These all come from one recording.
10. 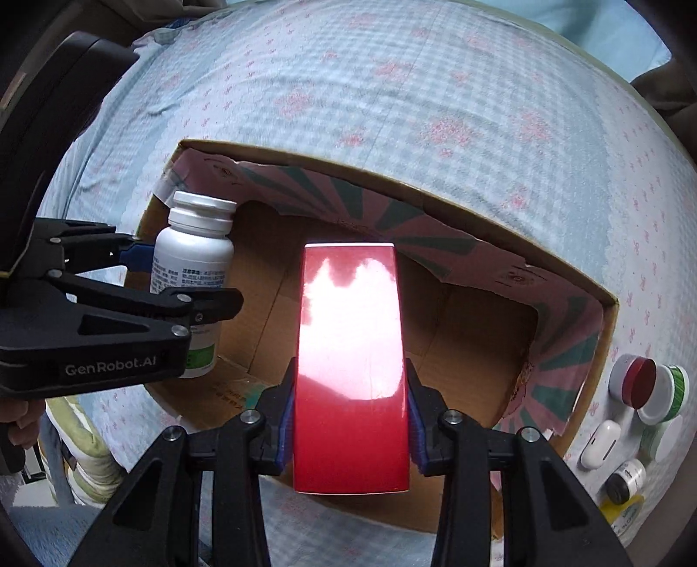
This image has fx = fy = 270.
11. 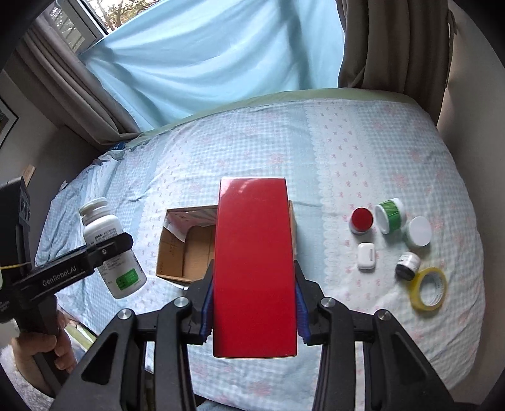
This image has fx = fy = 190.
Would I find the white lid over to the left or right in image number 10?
left
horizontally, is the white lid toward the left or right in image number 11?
right
